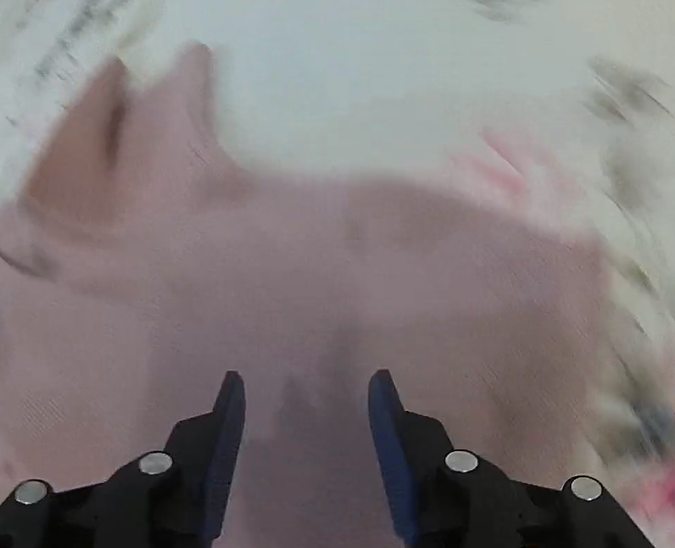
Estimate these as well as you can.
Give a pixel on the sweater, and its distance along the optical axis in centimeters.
(304,300), 19 cm
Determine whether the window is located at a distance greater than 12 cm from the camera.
No window visible
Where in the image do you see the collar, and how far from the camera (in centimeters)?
(124,146), 28 cm
